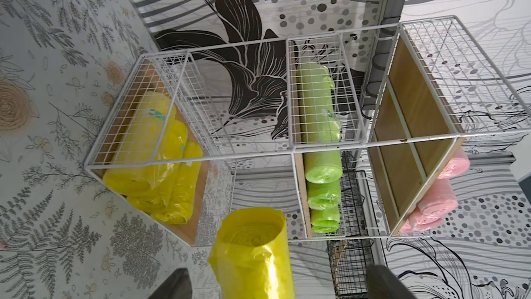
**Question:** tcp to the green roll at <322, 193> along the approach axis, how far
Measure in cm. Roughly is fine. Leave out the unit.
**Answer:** 20

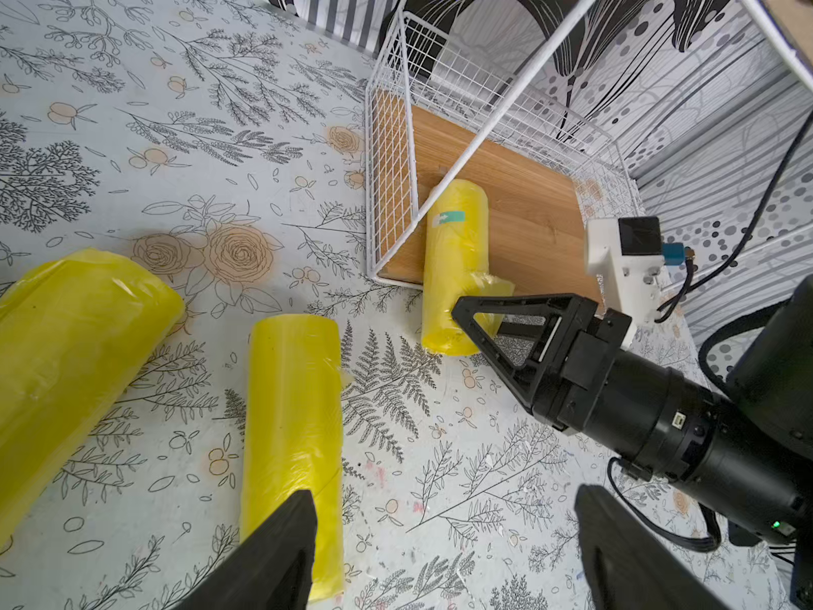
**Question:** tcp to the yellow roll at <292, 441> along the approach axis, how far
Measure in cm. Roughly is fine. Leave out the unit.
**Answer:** 7

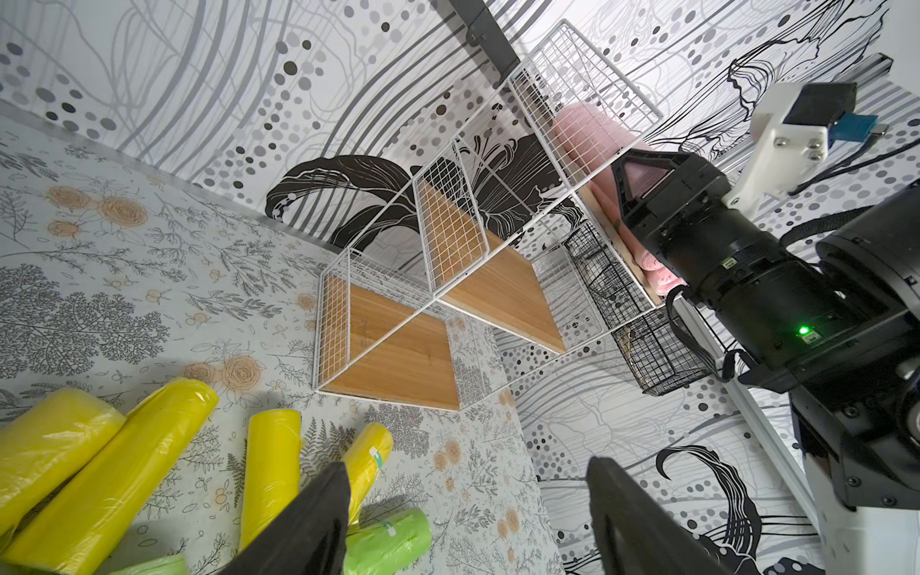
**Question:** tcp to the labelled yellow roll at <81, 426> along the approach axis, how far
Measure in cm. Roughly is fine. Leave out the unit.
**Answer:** 11

